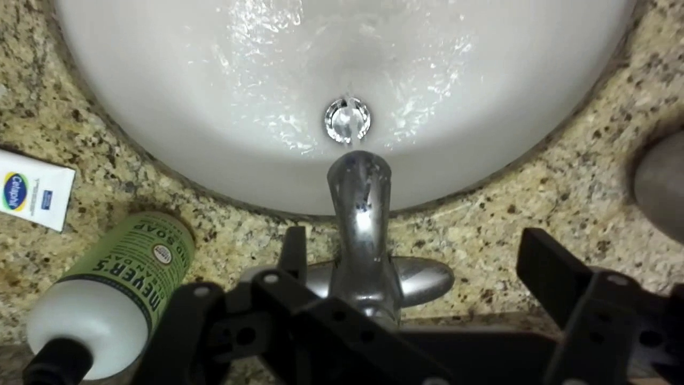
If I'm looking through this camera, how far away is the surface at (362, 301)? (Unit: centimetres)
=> 28.1
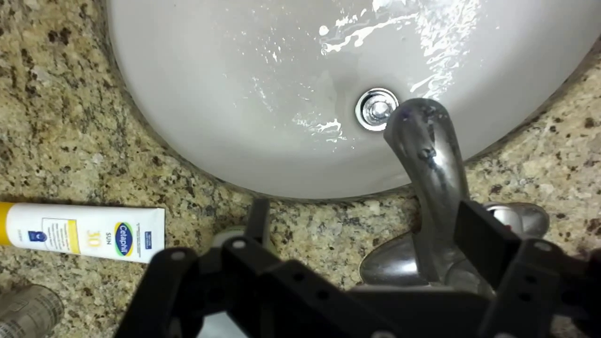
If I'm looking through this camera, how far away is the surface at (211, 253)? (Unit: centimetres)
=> 11.9
